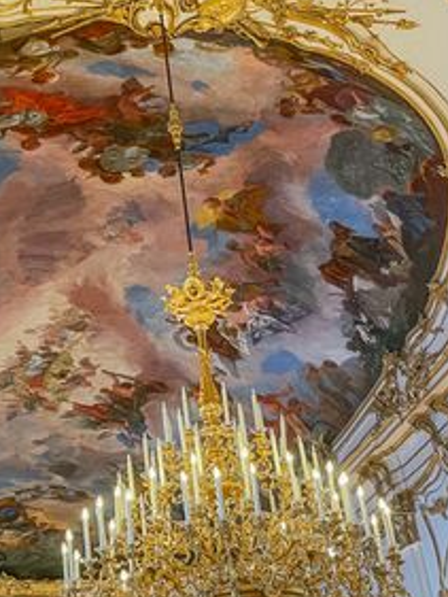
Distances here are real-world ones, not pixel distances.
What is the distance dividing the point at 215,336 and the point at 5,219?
3546 millimetres

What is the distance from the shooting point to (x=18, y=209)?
37.9 feet

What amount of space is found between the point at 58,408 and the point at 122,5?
8796 millimetres

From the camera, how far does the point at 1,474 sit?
59.7ft

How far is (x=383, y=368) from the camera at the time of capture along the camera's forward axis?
525 inches

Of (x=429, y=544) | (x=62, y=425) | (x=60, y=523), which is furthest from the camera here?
(x=60, y=523)

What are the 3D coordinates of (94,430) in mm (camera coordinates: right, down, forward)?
(-2016, 2031, 16938)

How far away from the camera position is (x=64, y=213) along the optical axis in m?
11.9

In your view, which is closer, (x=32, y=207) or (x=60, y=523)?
(x=32, y=207)

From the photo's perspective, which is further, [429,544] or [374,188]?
[429,544]

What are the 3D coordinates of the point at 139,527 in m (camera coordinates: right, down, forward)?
(-0.70, 1.87, 9.03)

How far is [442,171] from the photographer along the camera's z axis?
10270 mm

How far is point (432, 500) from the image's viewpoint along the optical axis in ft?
44.0

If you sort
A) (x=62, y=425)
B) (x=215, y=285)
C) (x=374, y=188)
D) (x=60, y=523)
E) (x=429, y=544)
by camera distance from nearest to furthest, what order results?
1. (x=215, y=285)
2. (x=374, y=188)
3. (x=429, y=544)
4. (x=62, y=425)
5. (x=60, y=523)

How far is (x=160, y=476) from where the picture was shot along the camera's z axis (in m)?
8.43

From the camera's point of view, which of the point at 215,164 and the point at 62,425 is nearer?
the point at 215,164

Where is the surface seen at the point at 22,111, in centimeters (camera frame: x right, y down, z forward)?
(-189, -175, 1000)

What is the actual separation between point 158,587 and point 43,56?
178 inches

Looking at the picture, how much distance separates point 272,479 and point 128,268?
17.1 ft

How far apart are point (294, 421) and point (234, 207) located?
465 centimetres

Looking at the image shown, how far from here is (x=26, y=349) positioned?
14.5 metres

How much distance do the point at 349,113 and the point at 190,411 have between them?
7240 mm

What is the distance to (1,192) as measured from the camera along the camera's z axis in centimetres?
1120
